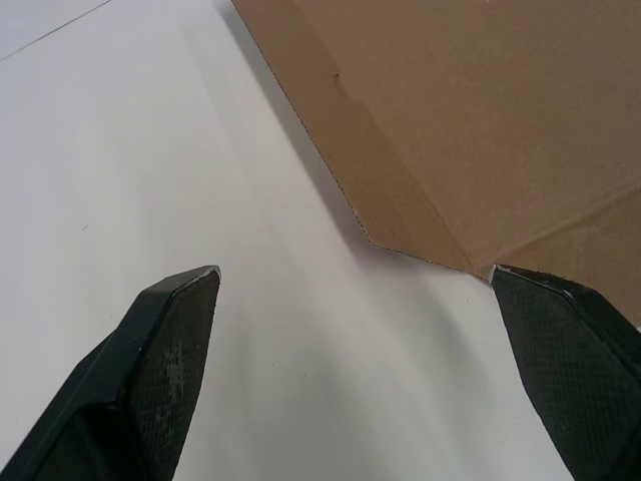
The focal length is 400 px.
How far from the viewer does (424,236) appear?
0.503 feet

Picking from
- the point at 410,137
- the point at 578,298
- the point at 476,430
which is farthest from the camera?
the point at 410,137

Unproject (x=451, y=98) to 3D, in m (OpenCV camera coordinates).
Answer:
(0.058, -0.063, 0.177)

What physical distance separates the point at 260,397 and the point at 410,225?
0.085m

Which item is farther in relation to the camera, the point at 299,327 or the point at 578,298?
the point at 299,327

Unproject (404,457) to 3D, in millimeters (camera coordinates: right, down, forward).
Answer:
(27, 73, 131)

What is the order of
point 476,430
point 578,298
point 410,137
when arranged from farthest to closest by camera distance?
point 410,137
point 476,430
point 578,298

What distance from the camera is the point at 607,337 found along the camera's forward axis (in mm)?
62

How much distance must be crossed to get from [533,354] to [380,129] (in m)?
0.120

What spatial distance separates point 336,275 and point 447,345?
0.161ft

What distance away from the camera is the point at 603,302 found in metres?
0.070

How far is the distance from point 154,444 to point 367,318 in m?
0.099

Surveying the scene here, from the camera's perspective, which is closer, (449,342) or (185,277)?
(185,277)

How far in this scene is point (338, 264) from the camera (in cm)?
16.0

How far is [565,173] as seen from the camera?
15.4 cm

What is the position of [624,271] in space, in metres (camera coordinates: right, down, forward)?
(0.106, 0.011, 0.137)

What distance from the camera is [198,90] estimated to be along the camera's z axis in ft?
0.683

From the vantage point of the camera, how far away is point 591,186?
151 mm

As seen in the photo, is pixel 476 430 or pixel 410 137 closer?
pixel 476 430

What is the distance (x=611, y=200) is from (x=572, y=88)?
5.5 centimetres

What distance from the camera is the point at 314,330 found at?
15.1 centimetres

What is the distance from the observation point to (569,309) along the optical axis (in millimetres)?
70

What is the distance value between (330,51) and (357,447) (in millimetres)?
177
